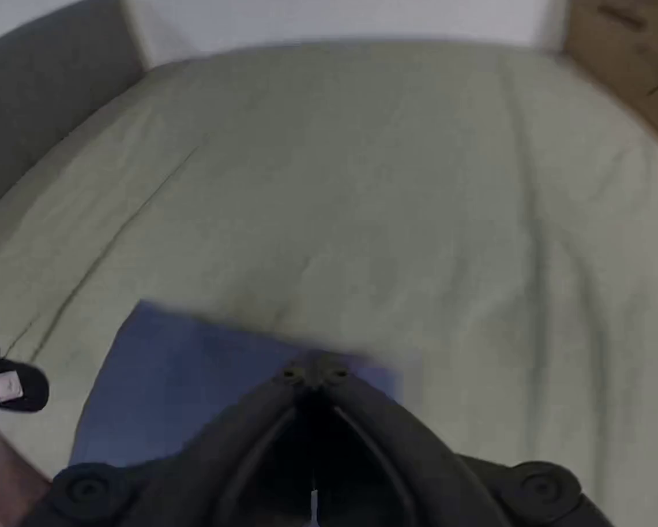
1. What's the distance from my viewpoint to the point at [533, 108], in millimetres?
Maybe 478 millimetres.
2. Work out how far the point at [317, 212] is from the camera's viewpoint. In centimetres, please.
That's 35.5 centimetres.
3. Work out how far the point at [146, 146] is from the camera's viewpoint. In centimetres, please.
It's roughly 50.8 centimetres from the lens.
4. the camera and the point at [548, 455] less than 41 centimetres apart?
Yep.
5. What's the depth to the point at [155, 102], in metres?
0.666 metres, roughly.
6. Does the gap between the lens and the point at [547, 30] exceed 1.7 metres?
Nope.
